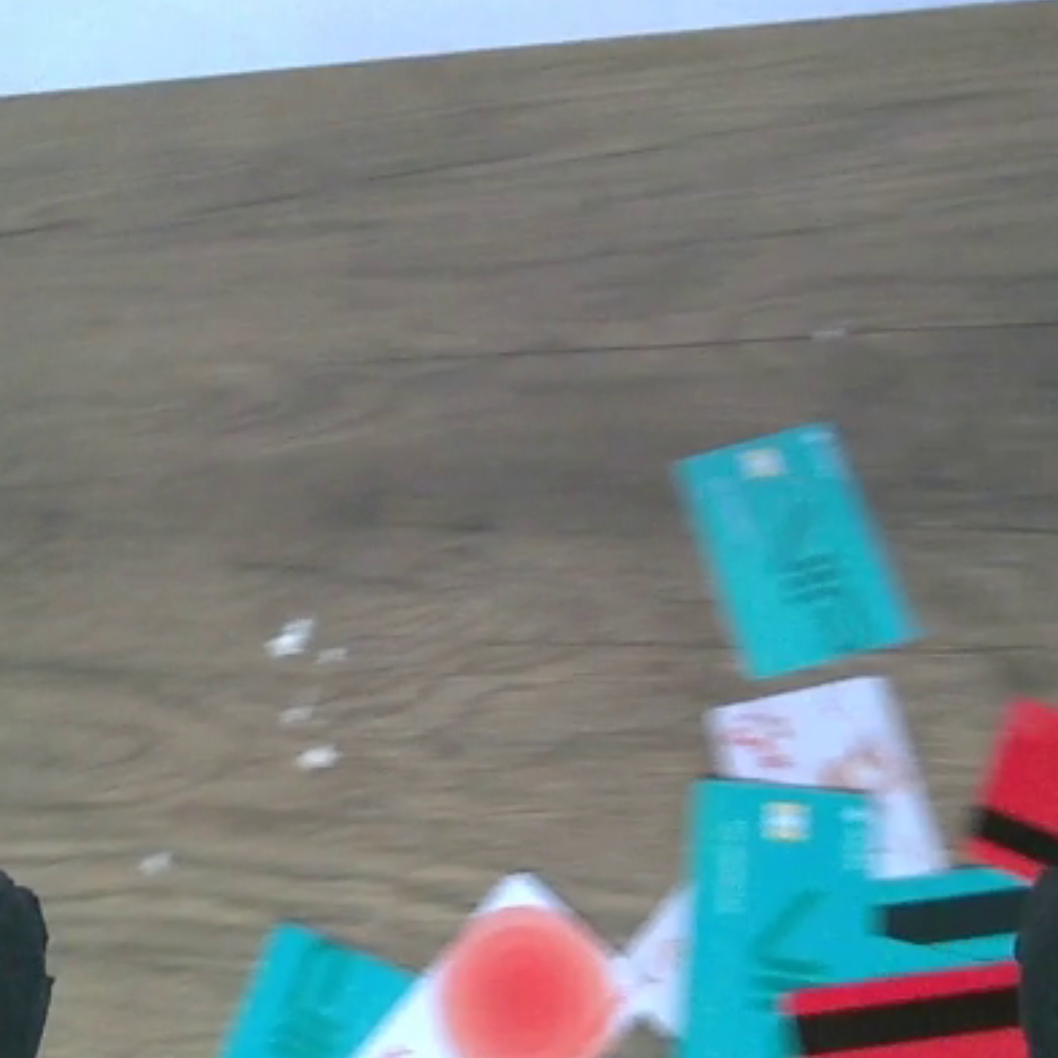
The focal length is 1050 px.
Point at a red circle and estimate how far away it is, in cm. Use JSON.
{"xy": [529, 992], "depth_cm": 31.2}
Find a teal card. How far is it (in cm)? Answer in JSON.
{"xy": [808, 596], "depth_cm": 35.0}
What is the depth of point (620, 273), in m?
0.416
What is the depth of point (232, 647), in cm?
37.6
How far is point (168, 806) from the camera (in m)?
0.355
